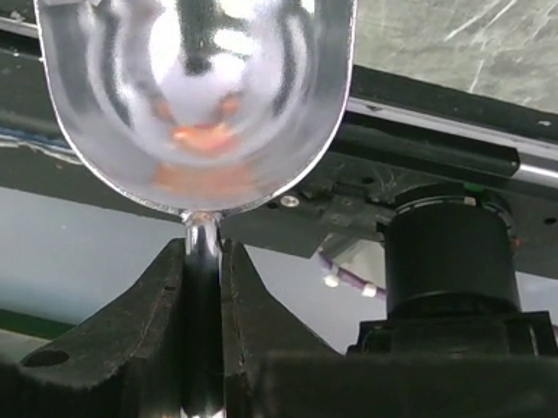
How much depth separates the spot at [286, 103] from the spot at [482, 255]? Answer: 14.5 centimetres.
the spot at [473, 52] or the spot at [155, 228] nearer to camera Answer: The spot at [473, 52].
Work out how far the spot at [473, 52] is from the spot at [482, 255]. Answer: 9.4 centimetres.
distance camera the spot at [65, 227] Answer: 37.4 centimetres.
